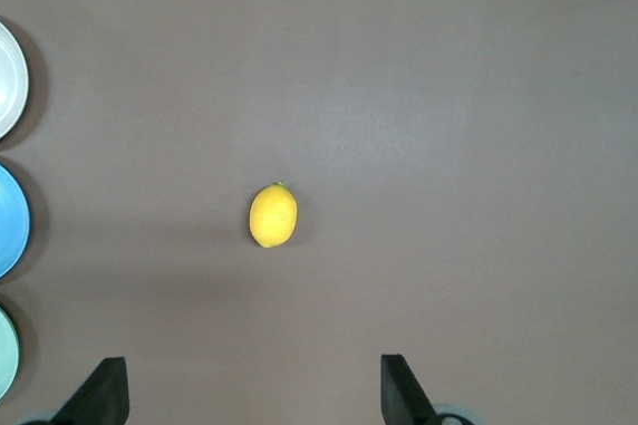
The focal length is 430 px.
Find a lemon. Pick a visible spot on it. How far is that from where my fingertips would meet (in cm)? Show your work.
Where the fingertips would meet: at (255, 362), depth ≈ 16.4 cm
Lemon: at (272, 214), depth ≈ 57.4 cm
Ahead = object depth − fingertip depth = 57.4 − 16.4 = 41.0 cm
Right of the fingertips ≈ -0.4 cm
Down from the fingertips ≈ -4.7 cm
Straight-line distance = √(ahead² + right² + down²) = √(41.0² + (-0.4)² + (-4.7)²) = 41.3 cm
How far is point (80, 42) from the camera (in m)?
0.611
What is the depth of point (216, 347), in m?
0.647
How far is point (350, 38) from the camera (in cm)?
61.1
